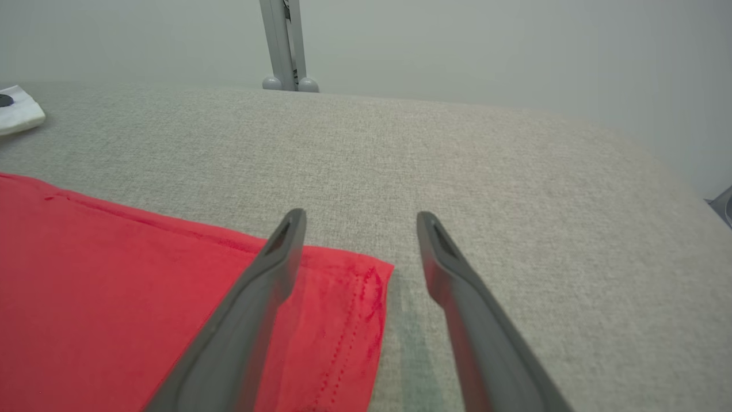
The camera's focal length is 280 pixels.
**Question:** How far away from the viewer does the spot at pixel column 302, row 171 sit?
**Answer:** It's 18.0 cm away.

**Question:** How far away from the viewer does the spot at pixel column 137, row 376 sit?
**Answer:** It's 9.7 cm away.

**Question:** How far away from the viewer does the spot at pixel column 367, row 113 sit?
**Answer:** It's 24.7 cm away.

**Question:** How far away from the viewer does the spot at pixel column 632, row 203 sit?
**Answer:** It's 18.4 cm away.

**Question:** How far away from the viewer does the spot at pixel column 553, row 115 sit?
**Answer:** It's 27.4 cm away.

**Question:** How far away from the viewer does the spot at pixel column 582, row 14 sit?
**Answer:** It's 40.9 cm away.

